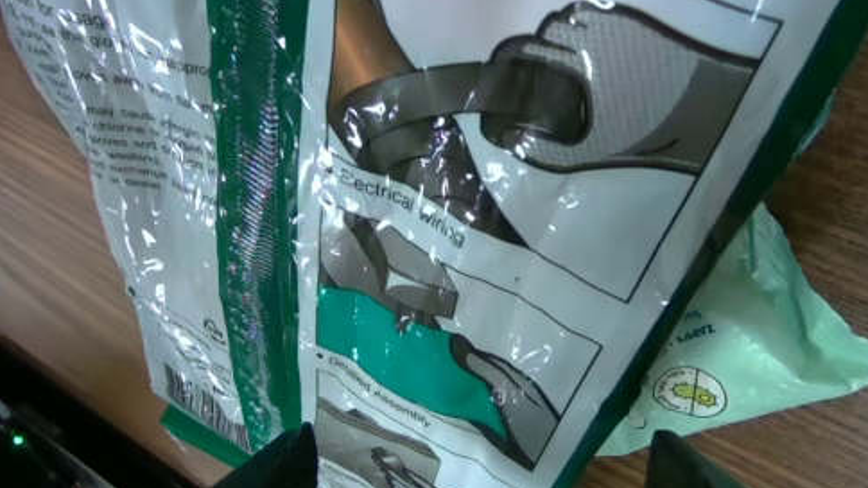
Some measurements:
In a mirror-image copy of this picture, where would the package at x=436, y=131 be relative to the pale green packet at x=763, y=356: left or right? right
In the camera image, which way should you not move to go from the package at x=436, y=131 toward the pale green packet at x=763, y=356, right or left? left
